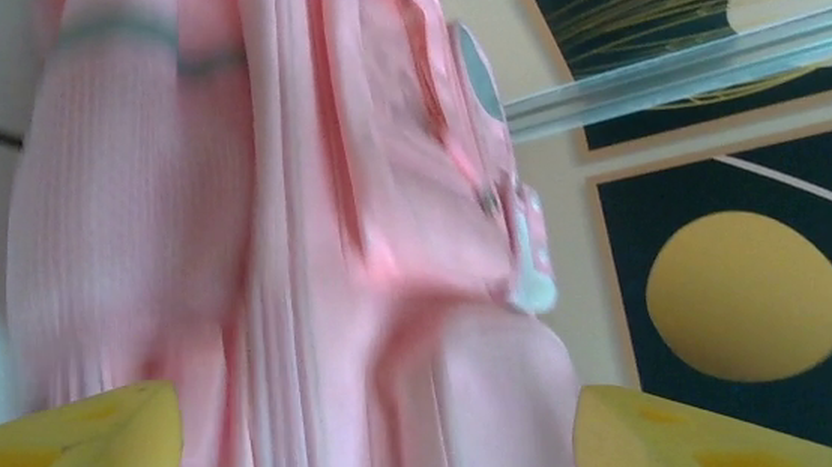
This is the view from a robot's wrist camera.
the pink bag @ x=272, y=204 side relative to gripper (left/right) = left
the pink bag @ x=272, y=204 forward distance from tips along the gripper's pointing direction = 65 millimetres
